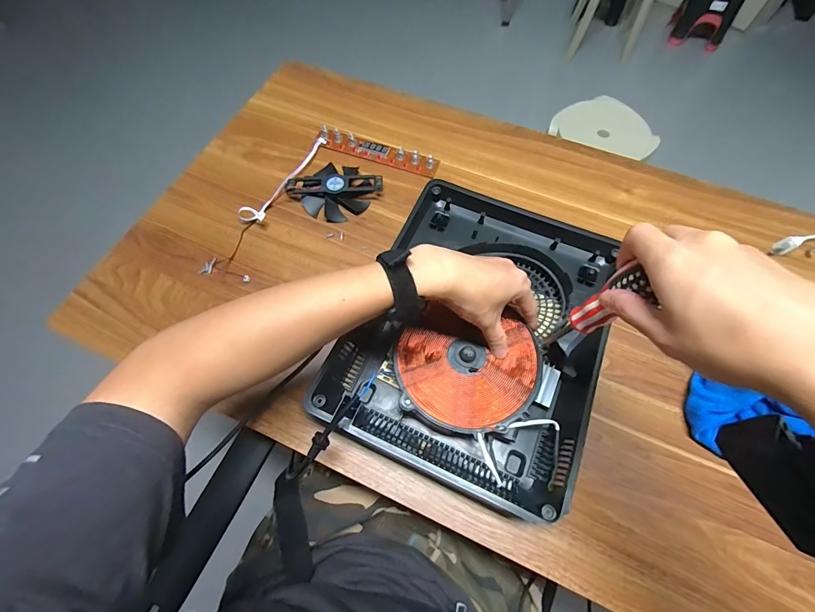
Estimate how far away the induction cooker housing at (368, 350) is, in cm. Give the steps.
Opposite edges: (523, 210), (429, 478)
True size ≈ 34.3 cm
Size in the image = √((523 − 429)² + (478 − 210)²) = 284 px
Focal length ≈ 370 px
Distance = focal length × true size / size in the image = 370 × 34.3 / 284 = 44.7 cm
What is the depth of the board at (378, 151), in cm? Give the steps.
Opposite edges: (319, 135), (437, 168)
True size ≈ 19.7 cm
Size in the image = √((437 − 319)² + (168 − 135)²) = 123 px
Distance = focal length × true size / size in the image = 370 × 19.7 / 123 = 59.3 cm
